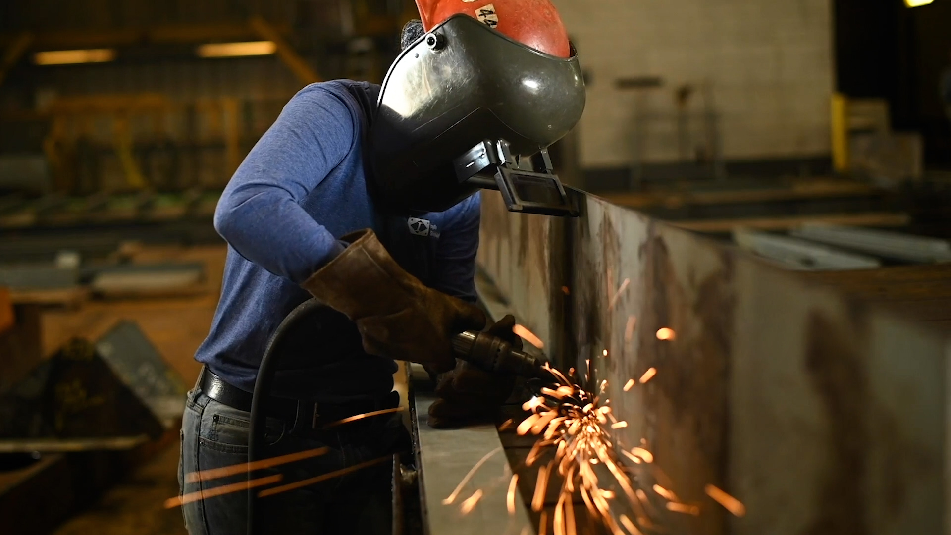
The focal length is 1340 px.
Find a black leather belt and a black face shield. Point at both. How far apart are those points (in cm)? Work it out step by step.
Black leather belt: pixel (288, 404), depth ~ 214.9 cm
Black face shield: pixel (472, 121), depth ~ 200.1 cm
Offset in the image plane ~ 52.7 cm
Depth offset = 214.9 - 200.1 = 14.8 cm
Straight-line distance = sqrt(offset in the image plane**2 + depth offset**2) = sqrt(52.7**2 + 14.8**2) = 54.7 cm
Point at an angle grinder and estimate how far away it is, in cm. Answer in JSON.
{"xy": [496, 355], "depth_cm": 195.2}
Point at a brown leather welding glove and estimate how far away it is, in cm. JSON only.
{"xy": [393, 304], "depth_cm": 188.7}
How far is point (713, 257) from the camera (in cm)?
151.7
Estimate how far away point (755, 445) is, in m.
1.460
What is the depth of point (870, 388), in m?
1.309
